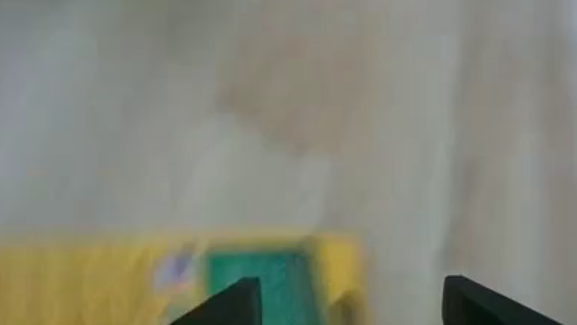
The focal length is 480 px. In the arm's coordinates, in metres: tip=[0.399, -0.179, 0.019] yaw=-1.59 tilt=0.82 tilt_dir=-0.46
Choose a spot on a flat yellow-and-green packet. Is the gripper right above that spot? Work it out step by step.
Flat yellow-and-green packet: pixel (118, 315)
Going straight down, the gripper lands at: (315, 309)
Error right in the picture ~ -0.049 m
Error up in the picture ~ -0.005 m
Picture right, in the arm's axes = (cos(yaw), sin(yaw)) = (cos(-1.59), sin(-1.59)) = (-0.019, -1.000)
Picture up, in the arm's axes = (-sin(yaw), cos(yaw)) = (1.000, -0.019)
Move = error right * picture right + error up * picture up = -0.049 * (-0.019, -1.000) + (-0.005) * (1.000, -0.019) = (-0.004, 0.049) m
New position = tip + move = (0.399, -0.179) + (-0.004, 0.049) = (0.395, -0.130) m
Distance to move = sqrt((-0.004)**2 + 0.049**2) = 0.049 m
Lined up (within 0.02 m)? 0.049 >= 0.02, so no
